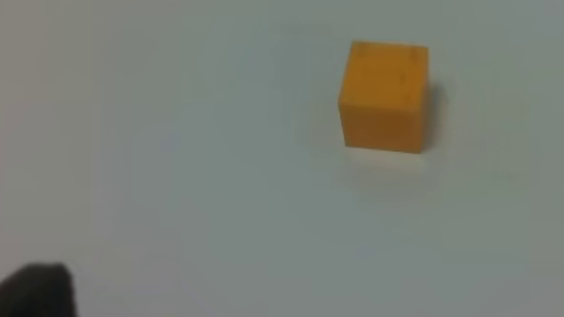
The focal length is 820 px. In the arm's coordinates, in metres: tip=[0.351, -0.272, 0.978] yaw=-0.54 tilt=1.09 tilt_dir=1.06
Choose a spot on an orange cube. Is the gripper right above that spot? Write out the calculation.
Orange cube: pixel (385, 96)
Spot straight below the gripper: below the picture
Offset right in the picture: about 0.000 m
Offset up in the picture: about 0.192 m
Picture right, in the arm's axes = (cos(yaw), sin(yaw)) = (cos(-0.54), sin(-0.54)) = (0.858, -0.514)
Picture up, in the arm's axes = (-sin(yaw), cos(yaw)) = (0.514, 0.858)
Move = offset right * picture right + offset up * picture up = 0.000 * (0.858, -0.514) + 0.192 * (0.514, 0.858) = (0.099, 0.165) m
Target = tip + move = (0.351, -0.272) + (0.099, 0.165) = (0.450, -0.107) m
Length of the move = sqrt(0.099^2 + 0.165^2) = 0.192 m
Lined up (within 0.02 m)? 0.192 >= 0.02, so no
